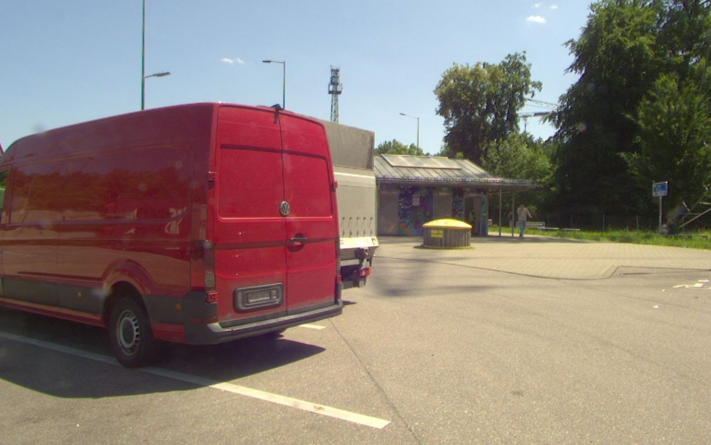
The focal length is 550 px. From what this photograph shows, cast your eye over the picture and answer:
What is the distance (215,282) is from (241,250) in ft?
1.32

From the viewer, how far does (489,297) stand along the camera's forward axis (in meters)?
9.95

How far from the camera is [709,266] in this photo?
15.1 m

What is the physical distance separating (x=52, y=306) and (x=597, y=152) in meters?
53.4

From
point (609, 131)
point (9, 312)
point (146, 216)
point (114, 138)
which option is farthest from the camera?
point (609, 131)

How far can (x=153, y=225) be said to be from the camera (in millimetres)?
5320

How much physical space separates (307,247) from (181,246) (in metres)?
1.31

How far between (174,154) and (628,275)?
1194cm

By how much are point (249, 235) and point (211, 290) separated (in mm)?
612

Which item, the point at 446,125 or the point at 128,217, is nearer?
the point at 128,217

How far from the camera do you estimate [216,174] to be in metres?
4.95

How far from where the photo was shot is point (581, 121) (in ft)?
160

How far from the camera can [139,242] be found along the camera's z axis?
545 cm

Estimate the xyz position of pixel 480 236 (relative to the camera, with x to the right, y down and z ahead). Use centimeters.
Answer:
(656, 72, 2844)

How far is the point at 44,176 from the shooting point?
6.90 meters

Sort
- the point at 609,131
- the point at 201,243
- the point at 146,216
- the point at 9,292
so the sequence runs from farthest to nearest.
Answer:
the point at 609,131 → the point at 9,292 → the point at 146,216 → the point at 201,243

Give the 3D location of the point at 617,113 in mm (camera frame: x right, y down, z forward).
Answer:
(23257, -9268, 47531)

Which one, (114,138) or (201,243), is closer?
(201,243)

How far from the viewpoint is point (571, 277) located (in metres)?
13.0

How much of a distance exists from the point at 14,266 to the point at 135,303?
116 inches

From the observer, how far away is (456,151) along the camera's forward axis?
208 feet

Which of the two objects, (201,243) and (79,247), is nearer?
(201,243)

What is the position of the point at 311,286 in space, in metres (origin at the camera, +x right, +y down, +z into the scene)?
(-0.47, 0.65, 5.87)
